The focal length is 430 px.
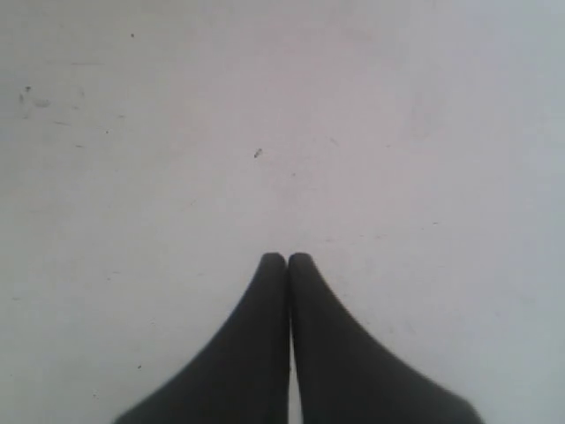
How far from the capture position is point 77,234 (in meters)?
0.313

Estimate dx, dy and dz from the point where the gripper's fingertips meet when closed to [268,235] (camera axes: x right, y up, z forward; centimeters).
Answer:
(-0.9, 0.1, 20.0)

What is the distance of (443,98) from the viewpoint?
325 mm

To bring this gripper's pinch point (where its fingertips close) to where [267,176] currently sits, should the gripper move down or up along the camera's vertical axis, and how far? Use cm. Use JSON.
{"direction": "up", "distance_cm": 4.4}

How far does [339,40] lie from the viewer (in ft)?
1.041

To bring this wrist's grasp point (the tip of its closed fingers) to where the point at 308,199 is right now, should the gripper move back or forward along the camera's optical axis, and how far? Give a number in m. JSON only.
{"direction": "forward", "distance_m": 0.201}

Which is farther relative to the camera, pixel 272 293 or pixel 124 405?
pixel 124 405

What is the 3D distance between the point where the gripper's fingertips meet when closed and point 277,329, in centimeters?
2.4

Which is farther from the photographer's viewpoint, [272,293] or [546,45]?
[546,45]

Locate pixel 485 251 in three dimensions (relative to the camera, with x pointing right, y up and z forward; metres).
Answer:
(0.154, -0.044, 0.332)

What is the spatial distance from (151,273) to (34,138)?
12.5 centimetres

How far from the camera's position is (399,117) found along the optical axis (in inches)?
12.75

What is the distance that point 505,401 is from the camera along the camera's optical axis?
1.088 ft

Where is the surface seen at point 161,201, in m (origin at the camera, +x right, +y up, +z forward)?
(-0.088, -0.006, 0.316)

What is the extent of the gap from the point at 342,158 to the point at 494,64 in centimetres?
13.3

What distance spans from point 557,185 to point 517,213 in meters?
0.037

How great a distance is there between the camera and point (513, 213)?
332 mm

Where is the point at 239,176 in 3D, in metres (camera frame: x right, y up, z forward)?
(-0.031, 0.012, 0.318)

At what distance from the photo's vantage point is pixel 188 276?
1.041 feet

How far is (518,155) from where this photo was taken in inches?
13.03

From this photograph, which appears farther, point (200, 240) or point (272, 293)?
point (200, 240)

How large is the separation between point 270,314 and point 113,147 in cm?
25.4

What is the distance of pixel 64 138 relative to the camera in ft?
1.015

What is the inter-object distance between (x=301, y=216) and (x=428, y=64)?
0.146 meters
